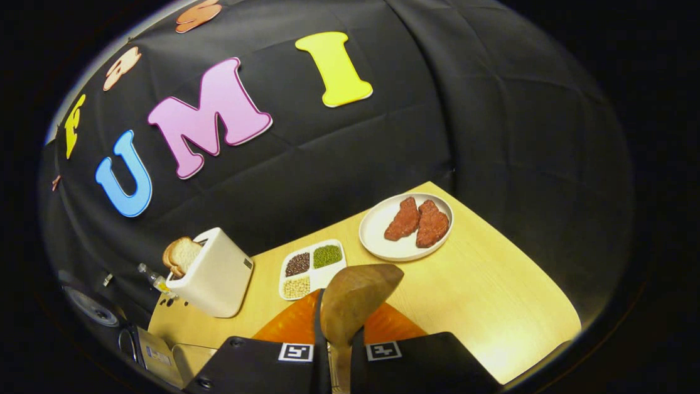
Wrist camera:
Where along the depth axis is point (468, 211), counting from the camera? Reply in plain English.
Point (468, 211) is at a depth of 39.1 cm.
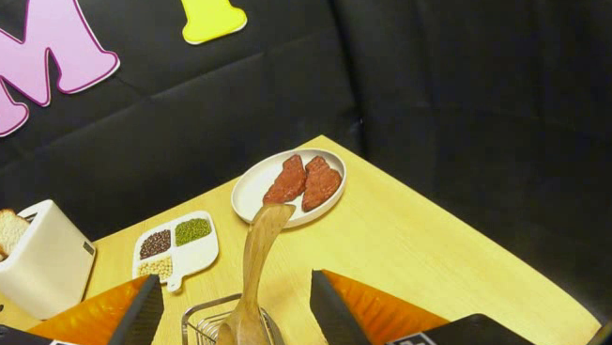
Where along the depth axis is point (304, 74), counting from the camera? Reply in plain English.
Point (304, 74) is at a depth of 77.4 cm.
